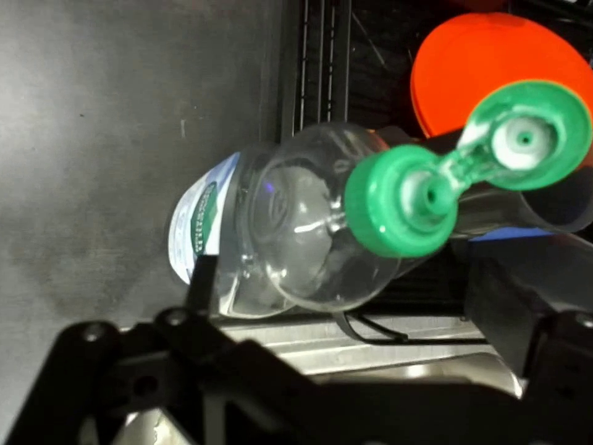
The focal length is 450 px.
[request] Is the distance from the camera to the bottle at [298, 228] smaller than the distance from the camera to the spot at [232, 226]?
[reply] Yes.
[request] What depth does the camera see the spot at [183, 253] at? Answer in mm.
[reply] Approx. 249 millimetres.
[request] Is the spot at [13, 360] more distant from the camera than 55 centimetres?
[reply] No.
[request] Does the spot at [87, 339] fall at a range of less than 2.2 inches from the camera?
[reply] No.
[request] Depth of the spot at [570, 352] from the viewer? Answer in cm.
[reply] Approx. 9.9 centimetres.
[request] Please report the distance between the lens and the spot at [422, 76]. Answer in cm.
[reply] Approx. 33.9 centimetres.
